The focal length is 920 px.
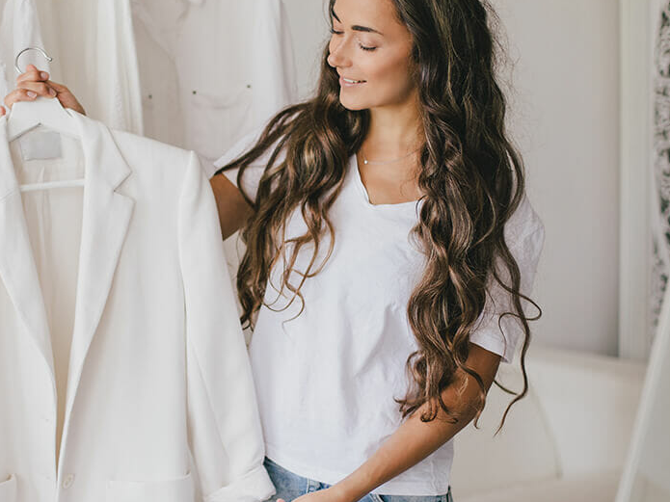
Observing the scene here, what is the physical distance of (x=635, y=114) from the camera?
3.16 metres

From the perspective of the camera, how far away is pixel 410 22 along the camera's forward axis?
4.72ft

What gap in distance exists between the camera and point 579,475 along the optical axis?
2.83 m

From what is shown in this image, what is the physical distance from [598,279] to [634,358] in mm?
295

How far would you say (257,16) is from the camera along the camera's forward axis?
182cm

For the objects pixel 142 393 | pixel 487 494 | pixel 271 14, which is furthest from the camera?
pixel 487 494

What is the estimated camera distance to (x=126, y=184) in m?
1.43

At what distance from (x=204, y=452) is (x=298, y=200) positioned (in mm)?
441

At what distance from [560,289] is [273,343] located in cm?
194

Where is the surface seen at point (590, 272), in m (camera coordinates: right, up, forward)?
(0.89, -0.07, 3.30)

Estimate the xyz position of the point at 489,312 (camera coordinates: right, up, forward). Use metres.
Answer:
(0.25, -0.10, 1.53)

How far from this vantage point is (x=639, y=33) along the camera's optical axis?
312 cm

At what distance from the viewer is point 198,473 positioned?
4.98 feet

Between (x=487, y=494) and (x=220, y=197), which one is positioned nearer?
(x=220, y=197)

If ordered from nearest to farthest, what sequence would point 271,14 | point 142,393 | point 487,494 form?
point 142,393 < point 271,14 < point 487,494

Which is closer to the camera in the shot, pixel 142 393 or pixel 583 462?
pixel 142 393

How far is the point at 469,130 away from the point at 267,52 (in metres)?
0.51

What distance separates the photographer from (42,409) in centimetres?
139

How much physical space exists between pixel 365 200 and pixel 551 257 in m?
1.85

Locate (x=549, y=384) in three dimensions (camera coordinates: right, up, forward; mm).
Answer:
(660, -413, 2925)

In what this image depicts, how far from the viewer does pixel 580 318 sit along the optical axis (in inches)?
131

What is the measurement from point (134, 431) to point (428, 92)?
711 millimetres
